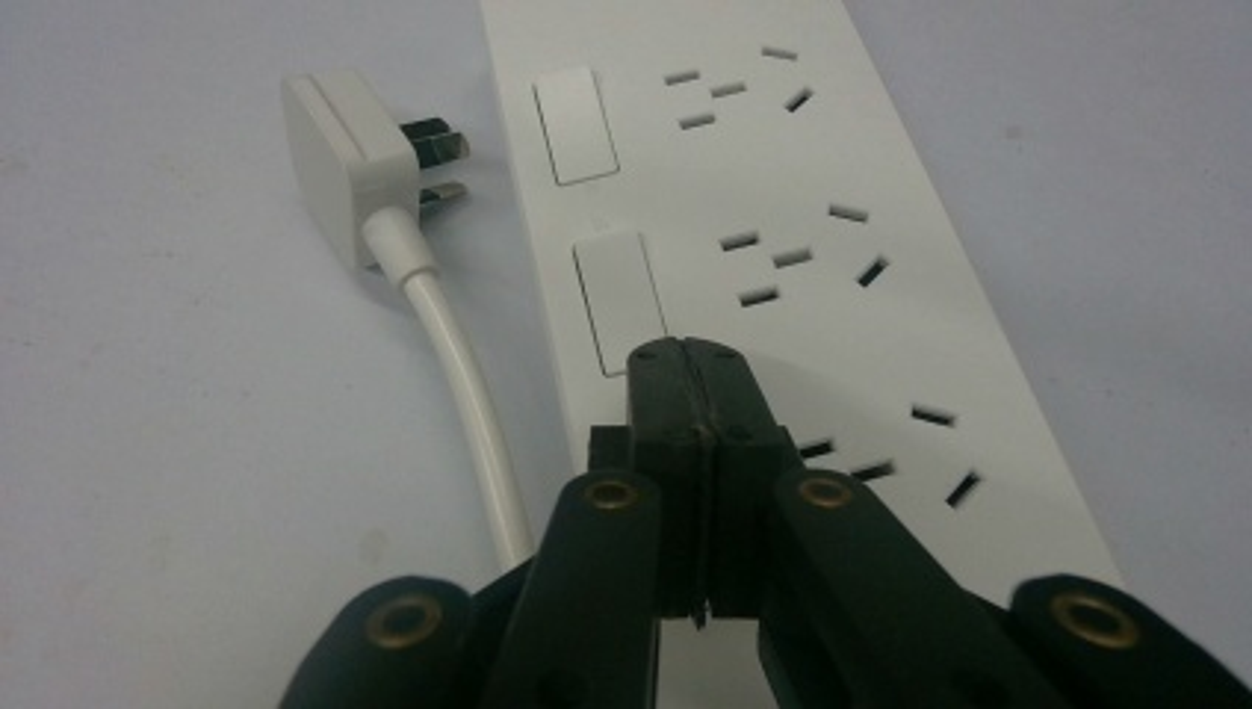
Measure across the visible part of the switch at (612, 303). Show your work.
True size ≈ 1.4 cm
Edge pixels: (589, 310), (657, 292)
Apparent size = sqrt((657 - 589)^2 + (310 - 292)^2) = 70 px
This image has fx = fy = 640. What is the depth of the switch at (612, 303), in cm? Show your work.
Distance = focal length * true size / apparent size = 640 * 1.4 / 70 = 12.8 cm
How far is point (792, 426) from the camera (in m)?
0.12
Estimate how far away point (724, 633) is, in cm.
8.6
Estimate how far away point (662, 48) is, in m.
0.15
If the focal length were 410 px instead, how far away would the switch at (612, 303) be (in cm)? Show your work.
Distance = focal length * true size / apparent size = 410 * 1.4 / 70 = 8.2 cm
